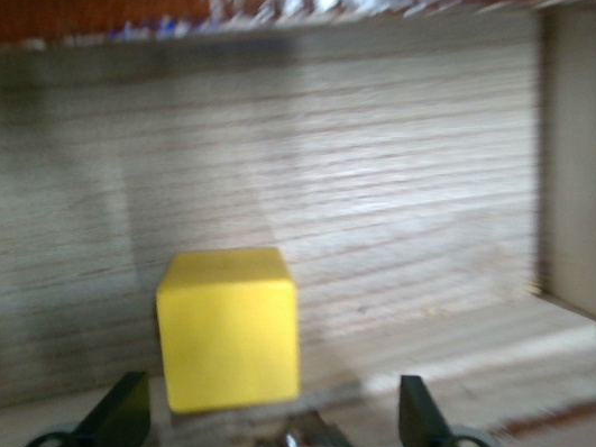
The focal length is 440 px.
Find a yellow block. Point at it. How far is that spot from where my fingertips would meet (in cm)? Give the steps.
Where the fingertips would meet: pixel (278, 386), depth ≈ 16.4 cm
Yellow block: pixel (226, 302), depth ≈ 15.2 cm
Ahead = object depth - fingertip depth = 15.2 - 16.4 = -1.2 cm
Right of the fingertips ≈ -1.8 cm
Down from the fingertips ≈ -3.4 cm
Straight-line distance = √(ahead² + right² + down²) = √((-1.2)² + (-1.8)² + (-3.4)²) = 4.0 cm
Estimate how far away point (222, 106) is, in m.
0.18
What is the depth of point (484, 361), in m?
0.19
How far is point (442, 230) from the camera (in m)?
0.21
